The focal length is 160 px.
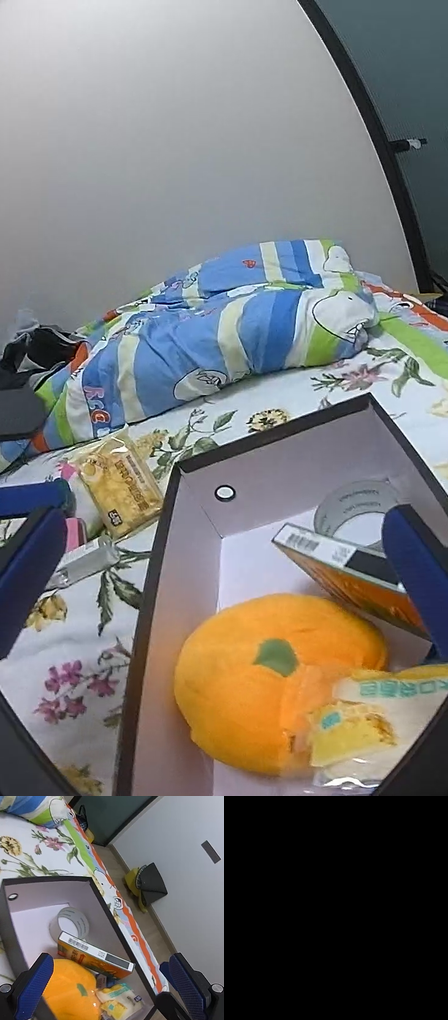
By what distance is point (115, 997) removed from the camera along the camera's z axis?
10.78 inches

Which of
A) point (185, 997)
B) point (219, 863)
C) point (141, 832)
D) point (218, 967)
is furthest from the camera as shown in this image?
point (141, 832)

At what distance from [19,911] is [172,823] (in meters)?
1.857

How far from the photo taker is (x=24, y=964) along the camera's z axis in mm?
181

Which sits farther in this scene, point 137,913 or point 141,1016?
point 137,913

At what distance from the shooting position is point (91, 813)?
1461 millimetres

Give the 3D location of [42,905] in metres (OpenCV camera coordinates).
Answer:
(-0.165, -0.006, 0.365)

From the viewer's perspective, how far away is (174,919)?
5.883 ft

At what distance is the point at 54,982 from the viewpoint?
0.222 metres

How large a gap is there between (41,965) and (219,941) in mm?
1889

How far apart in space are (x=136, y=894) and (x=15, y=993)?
5.654 feet

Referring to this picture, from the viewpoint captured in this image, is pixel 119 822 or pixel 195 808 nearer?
pixel 195 808

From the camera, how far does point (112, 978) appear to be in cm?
32.1

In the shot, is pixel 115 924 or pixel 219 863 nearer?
pixel 115 924

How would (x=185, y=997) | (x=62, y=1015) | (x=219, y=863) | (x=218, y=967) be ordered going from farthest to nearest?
(x=218, y=967) > (x=219, y=863) > (x=62, y=1015) > (x=185, y=997)

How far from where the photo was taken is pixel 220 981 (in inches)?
58.77

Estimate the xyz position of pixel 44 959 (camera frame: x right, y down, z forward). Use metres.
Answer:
(-0.045, 0.035, 0.099)

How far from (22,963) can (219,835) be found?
1.891 meters

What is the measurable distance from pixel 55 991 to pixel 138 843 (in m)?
1.981

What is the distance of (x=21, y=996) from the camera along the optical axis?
65mm

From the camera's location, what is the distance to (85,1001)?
0.228 metres

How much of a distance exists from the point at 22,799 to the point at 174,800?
1793 mm

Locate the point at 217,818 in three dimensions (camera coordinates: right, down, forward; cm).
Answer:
(113.6, -97.1, 128.1)
